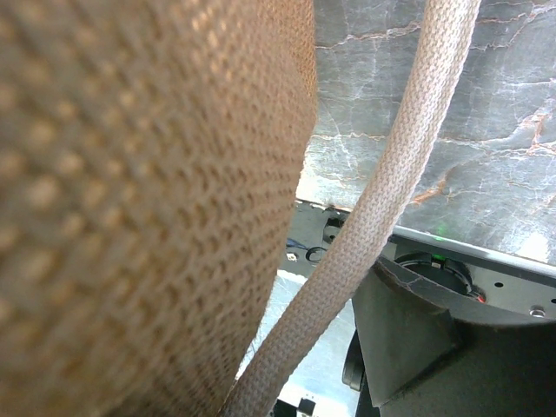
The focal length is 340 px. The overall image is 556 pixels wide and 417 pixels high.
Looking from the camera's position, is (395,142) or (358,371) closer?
(395,142)

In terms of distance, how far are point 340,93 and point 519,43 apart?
0.332 feet

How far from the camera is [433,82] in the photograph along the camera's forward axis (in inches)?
3.55

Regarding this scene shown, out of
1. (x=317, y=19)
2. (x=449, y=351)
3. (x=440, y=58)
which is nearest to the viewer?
(x=449, y=351)

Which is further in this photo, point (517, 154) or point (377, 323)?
point (517, 154)

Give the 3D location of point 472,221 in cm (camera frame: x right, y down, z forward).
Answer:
(14.9, 0.9, 25.8)

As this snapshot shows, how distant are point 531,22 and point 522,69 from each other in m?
0.024

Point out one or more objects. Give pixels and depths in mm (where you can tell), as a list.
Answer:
- whitish handle strap [382,200]: 93 mm
- canvas wall [131,200]

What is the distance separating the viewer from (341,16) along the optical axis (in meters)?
0.201

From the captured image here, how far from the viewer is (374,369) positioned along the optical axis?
10.7 centimetres

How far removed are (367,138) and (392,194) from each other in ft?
0.540

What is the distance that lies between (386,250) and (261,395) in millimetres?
226

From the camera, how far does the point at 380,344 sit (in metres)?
0.101

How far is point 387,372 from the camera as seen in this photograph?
9.5cm

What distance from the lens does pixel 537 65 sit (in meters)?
0.179

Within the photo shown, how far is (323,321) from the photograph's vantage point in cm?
9.8

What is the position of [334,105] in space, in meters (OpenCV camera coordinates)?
(0.040, -0.074, 0.241)

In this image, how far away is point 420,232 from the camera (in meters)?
0.284
